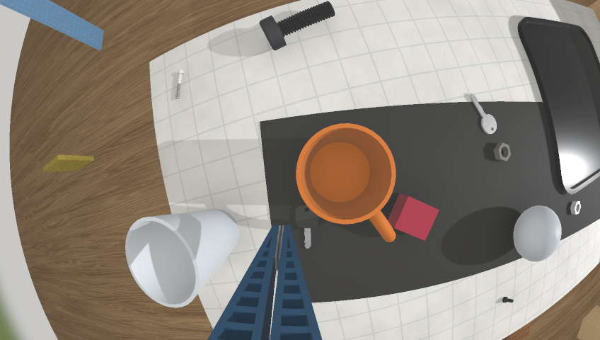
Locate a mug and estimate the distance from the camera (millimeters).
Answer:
(347, 176), 236 millimeters

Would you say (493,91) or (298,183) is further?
(493,91)

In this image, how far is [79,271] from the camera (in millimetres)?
1432

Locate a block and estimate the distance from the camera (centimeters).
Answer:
(412, 217), 20.5 centimeters

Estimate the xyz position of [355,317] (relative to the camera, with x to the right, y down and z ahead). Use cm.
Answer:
(6.5, 17.1, 24.1)

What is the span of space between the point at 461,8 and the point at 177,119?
396mm

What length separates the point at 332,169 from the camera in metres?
0.238

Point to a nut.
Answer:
(505, 151)

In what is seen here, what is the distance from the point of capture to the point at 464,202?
225 mm

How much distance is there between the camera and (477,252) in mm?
222

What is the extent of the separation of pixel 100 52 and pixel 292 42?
218.0 centimetres

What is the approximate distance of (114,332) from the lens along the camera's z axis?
4.579 feet

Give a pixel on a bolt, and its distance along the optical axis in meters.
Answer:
(293, 23), 0.222 meters

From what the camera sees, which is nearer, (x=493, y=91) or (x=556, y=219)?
(x=556, y=219)

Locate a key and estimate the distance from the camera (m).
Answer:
[306,222], 0.242 m

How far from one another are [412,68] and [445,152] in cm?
9.9

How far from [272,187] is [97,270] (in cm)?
215.8

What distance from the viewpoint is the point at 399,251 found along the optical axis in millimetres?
234

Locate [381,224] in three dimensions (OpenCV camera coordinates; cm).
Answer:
(5.7, 3.8, 16.1)

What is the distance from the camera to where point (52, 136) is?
147.2cm

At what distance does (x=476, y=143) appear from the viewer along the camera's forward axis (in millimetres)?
223

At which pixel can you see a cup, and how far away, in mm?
(170, 258), 199 mm

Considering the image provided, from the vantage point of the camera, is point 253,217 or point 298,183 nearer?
point 298,183
